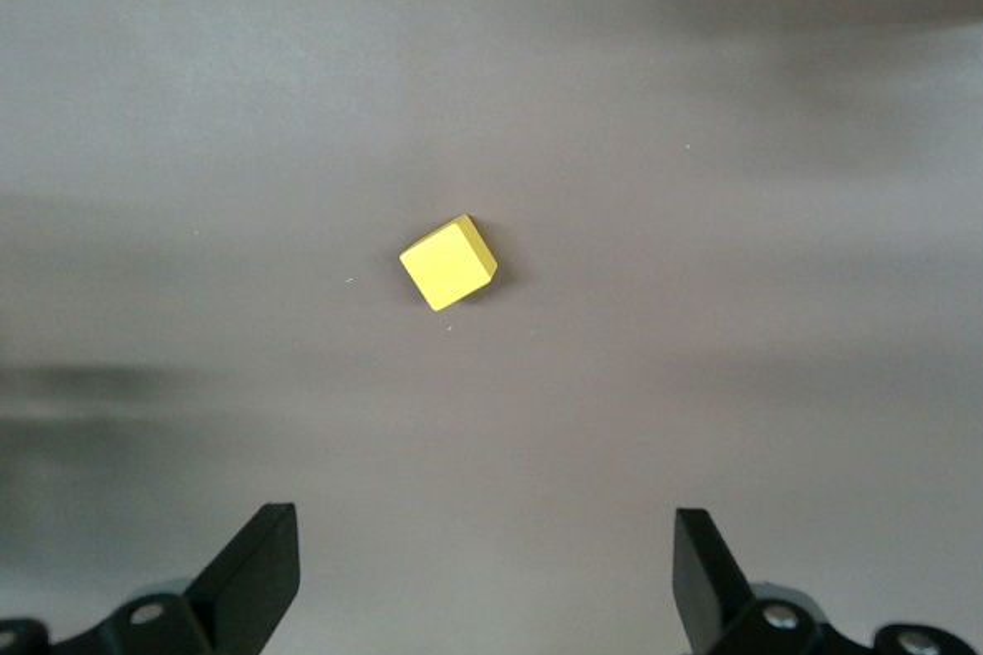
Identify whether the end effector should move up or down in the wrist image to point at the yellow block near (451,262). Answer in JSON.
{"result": "up"}
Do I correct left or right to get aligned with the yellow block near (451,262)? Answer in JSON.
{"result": "left"}
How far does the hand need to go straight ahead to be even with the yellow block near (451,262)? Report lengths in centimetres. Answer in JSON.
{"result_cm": 29.8}
